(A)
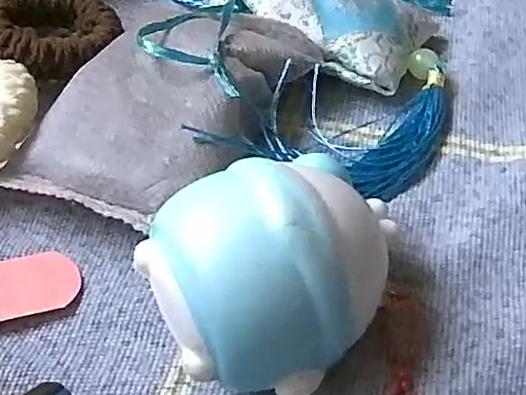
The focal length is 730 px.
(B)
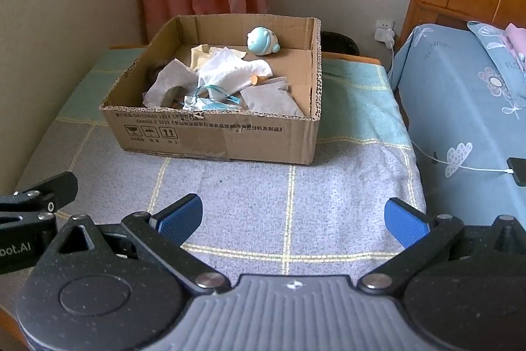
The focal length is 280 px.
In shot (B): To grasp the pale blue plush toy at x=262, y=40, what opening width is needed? approx. 5.1 cm
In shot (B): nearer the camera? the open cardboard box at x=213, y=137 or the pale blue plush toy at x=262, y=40 the open cardboard box
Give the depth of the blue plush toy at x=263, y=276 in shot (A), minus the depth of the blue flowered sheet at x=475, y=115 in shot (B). -49.4 cm
